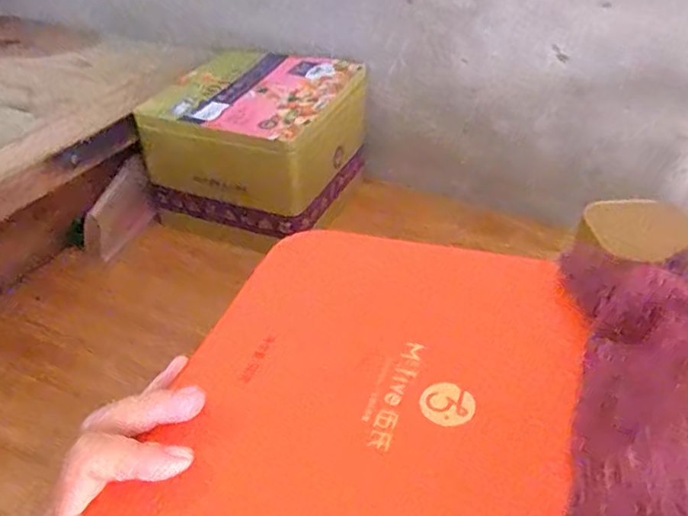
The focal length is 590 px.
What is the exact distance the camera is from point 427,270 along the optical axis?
338 millimetres

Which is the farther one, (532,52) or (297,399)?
(532,52)

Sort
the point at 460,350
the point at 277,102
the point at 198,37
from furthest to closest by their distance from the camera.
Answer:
the point at 198,37 > the point at 277,102 > the point at 460,350

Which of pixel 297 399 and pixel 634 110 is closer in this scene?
pixel 297 399

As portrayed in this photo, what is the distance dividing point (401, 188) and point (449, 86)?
0.138 metres

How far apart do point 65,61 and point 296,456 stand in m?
0.718

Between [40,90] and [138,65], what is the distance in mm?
124

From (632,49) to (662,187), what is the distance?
0.144 metres

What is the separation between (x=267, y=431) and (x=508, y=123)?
20.47 inches

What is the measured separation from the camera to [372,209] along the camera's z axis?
77.8cm

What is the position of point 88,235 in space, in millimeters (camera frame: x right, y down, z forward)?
(-279, -23, 632)

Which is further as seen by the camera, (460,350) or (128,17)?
(128,17)

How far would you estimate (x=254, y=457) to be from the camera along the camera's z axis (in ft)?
0.810

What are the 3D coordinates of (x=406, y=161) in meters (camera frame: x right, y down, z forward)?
(0.076, -0.118, 0.741)

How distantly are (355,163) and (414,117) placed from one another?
0.089 metres

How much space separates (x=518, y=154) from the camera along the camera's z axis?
682 millimetres

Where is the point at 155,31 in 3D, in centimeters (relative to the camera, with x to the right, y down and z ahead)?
(-26.0, -30.9, 82.0)

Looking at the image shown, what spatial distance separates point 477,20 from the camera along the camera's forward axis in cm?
63.4

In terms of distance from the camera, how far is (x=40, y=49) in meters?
0.812

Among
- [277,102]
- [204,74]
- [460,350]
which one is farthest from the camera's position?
[204,74]

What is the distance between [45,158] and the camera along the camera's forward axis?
573 millimetres

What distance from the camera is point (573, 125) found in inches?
25.33

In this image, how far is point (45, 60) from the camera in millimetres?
778
